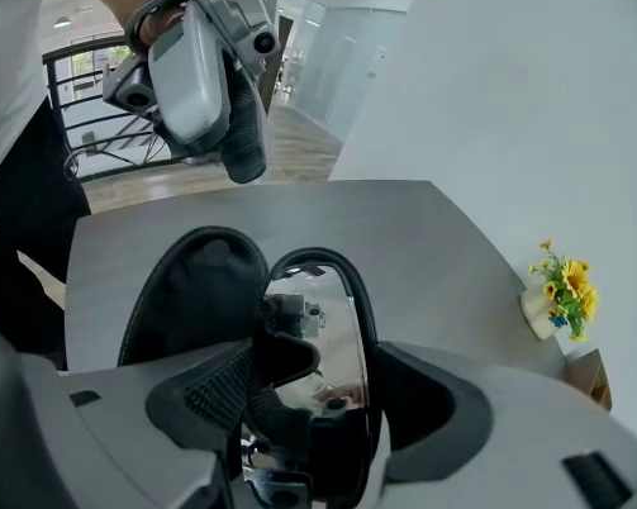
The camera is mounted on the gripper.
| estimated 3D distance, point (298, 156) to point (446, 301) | 214.6cm |
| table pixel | (445, 246) |
